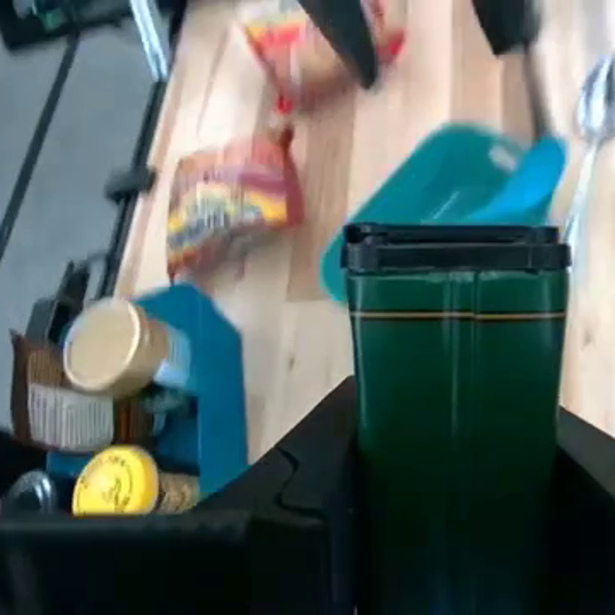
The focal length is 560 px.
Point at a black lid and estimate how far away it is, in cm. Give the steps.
Position in the image: (385, 248)
Edges: (344, 248), (566, 248)
Apparent span = 566 - 344 = 222 px
Actual span ≈ 2.9 cm
Distance from the camera = focal length * actual span / apparent span = 560 * 2.9 / 222 = 7.3 cm
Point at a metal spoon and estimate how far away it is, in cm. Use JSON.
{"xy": [605, 101], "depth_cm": 41.0}
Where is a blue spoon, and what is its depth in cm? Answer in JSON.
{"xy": [537, 173], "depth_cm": 34.4}
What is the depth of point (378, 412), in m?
0.073
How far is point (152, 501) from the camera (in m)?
0.305
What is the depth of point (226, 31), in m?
0.613
